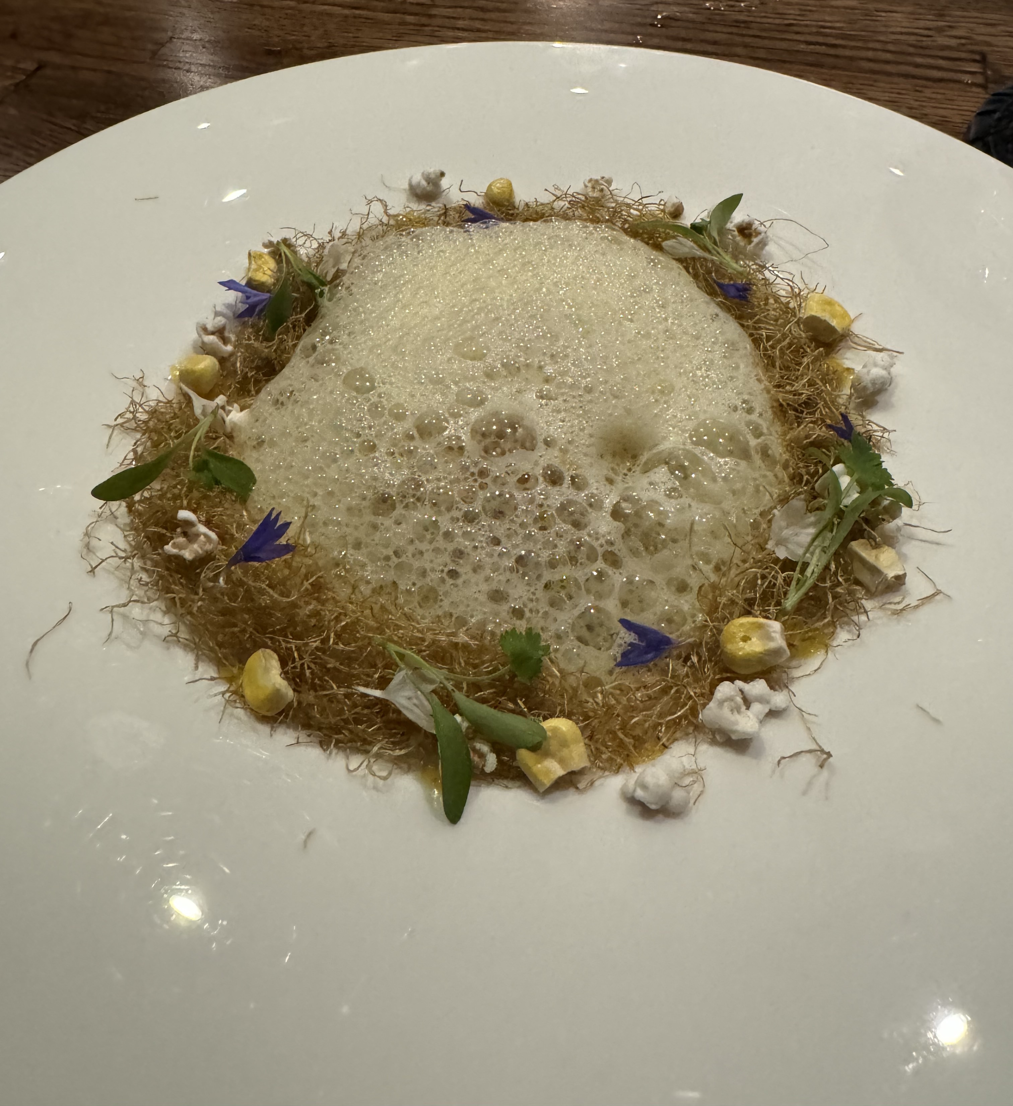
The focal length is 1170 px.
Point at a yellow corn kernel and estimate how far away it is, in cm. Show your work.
Location: (554, 753)
Opposite edges: (529, 779), (579, 729)
Apparent size = √((579 − 529)² + (779 − 729)²) = 71 px
Real size ≈ 1.1 cm
Distance from the camera = focal length × real size / apparent size = 1170 × 1.1 / 71 = 18.1 cm
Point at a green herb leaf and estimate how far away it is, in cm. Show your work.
Location: (451, 760)
Opposite edges: (430, 691), (459, 821)
Apparent size = √((459 − 430)² + (821 − 691)²) = 133 px
Real size ≈ 1.9 cm
Distance from the camera = focal length × real size / apparent size = 1170 × 1.9 / 133 = 16.7 cm
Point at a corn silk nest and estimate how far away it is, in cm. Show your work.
Location: (351, 615)
Opposite edges: (91, 565), (881, 444)
Apparent size = √((881 − 91)² + (565 − 444)²) = 799 px
Real size ≈ 13.1 cm
Distance from the camera = focal length × real size / apparent size = 1170 × 13.1 / 799 = 19.2 cm
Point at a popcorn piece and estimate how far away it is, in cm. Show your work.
Location: (741, 708)
Opposite edges: (701, 721), (788, 693)
Apparent size = √((788 − 701)² + (721 − 693)²) = 91 px
Real size ≈ 1.4 cm
Distance from the camera = focal length × real size / apparent size = 1170 × 1.4 / 91 = 18.0 cm
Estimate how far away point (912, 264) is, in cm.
21.9
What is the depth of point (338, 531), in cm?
20.1
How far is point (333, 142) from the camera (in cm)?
23.8
